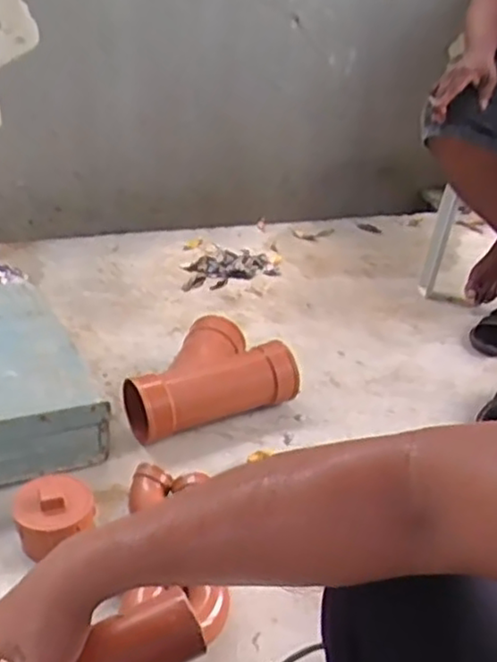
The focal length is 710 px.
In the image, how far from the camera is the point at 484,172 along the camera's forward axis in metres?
1.346

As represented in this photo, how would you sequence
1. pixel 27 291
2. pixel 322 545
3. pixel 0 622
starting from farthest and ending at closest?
pixel 27 291
pixel 0 622
pixel 322 545

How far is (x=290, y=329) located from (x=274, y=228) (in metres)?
0.456

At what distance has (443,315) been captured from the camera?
57.39 inches

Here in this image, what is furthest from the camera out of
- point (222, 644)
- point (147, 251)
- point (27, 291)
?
point (147, 251)

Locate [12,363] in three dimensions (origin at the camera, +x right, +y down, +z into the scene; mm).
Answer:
(-383, 52, 1128)

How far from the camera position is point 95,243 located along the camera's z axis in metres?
1.776

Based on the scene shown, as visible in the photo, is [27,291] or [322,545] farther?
[27,291]

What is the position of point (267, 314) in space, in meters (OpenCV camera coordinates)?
(0.039, -0.033, 1.496)

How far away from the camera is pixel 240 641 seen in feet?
2.752

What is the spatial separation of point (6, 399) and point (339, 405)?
54.4 cm

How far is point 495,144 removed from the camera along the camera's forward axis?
1239mm

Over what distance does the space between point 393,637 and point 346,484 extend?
10.5cm

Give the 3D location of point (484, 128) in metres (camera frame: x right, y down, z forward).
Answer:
(0.375, -0.322, 1.183)

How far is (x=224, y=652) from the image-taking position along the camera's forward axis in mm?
835

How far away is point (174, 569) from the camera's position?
1.463 ft

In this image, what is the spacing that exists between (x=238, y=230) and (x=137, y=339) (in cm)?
50.7

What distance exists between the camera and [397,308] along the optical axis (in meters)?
1.481

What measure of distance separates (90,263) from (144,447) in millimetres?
703

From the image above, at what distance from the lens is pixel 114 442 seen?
3.824 ft

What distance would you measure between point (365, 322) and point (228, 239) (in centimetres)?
45.9

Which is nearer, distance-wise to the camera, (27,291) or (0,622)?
(0,622)

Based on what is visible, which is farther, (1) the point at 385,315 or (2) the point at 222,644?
(1) the point at 385,315
